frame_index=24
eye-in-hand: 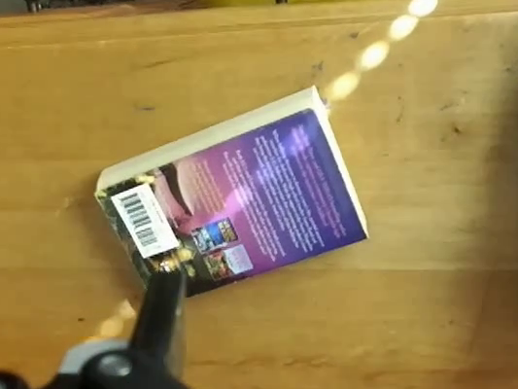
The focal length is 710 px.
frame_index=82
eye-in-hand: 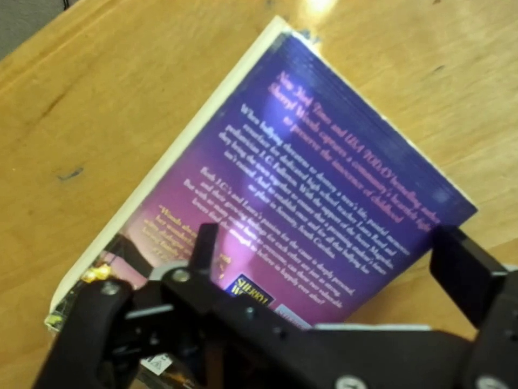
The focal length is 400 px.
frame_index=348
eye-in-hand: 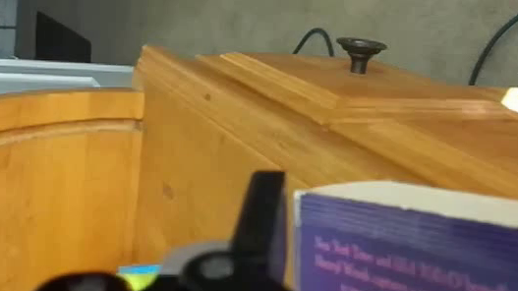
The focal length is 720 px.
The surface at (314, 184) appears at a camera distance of 27 cm.
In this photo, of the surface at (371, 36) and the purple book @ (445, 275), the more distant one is the surface at (371, 36).
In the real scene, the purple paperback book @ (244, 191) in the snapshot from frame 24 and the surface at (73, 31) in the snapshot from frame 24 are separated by 17 cm, point to point.
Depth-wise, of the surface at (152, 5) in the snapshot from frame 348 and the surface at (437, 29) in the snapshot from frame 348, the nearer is the surface at (437, 29) in the snapshot from frame 348.
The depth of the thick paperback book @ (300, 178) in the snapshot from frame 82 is 15 cm.
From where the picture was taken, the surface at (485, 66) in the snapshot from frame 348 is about 124 cm away.
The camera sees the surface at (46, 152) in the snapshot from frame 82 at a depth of 19 cm.
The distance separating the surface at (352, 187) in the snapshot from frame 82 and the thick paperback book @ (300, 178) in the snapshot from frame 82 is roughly 2 cm.
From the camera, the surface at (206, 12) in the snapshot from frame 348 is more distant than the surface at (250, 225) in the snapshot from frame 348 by 238 cm.
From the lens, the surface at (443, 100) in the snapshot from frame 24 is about 49 cm away.
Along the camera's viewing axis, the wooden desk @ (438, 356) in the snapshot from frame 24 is 55 cm out.
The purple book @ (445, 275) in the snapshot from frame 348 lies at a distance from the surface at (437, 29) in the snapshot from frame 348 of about 127 cm.
